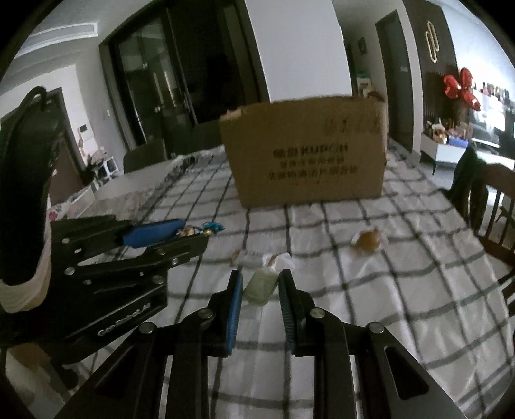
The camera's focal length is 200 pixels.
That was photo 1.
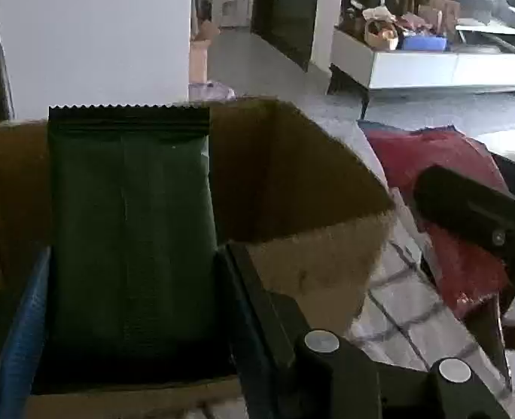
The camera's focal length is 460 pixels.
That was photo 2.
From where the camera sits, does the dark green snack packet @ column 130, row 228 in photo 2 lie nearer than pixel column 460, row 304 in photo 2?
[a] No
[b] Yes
[b] Yes
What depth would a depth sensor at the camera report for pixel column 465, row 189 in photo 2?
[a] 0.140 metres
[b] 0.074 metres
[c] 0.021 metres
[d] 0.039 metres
[a] 0.140 metres
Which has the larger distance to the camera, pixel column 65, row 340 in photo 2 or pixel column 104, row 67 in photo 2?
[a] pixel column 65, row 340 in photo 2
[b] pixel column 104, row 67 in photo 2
[b] pixel column 104, row 67 in photo 2
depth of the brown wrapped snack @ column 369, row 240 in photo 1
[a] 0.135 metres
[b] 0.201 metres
[b] 0.201 metres
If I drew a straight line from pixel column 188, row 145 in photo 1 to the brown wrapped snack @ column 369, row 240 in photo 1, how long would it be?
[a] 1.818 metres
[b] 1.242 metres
[a] 1.818 metres
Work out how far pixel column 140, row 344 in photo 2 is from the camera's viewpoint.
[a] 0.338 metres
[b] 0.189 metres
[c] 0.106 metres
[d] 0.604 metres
[c] 0.106 metres
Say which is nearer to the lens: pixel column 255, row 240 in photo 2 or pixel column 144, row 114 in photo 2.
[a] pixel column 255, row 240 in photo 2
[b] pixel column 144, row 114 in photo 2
[b] pixel column 144, row 114 in photo 2
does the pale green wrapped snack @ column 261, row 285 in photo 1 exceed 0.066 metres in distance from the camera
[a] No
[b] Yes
[b] Yes
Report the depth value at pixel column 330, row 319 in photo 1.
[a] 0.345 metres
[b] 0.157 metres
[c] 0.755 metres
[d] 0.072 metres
[d] 0.072 metres
